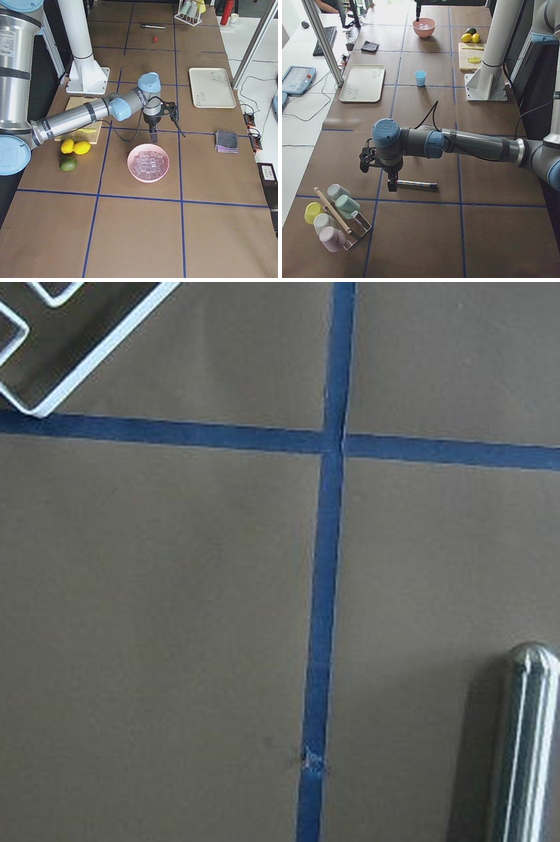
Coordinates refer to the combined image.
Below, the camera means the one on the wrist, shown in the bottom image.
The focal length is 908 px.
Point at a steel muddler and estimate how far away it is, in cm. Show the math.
Pixel: (510, 809)
Edges: (491, 807), (545, 813)
Size in pixels = sqrt((545 - 491)^2 + (813 - 807)^2) = 54 px
True size: about 2.2 cm
Depth = focal length * true size / size in pixels = 908 * 2.2 / 54 = 37.0 cm
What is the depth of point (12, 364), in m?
0.374
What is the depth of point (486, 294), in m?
0.384
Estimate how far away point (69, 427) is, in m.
0.376
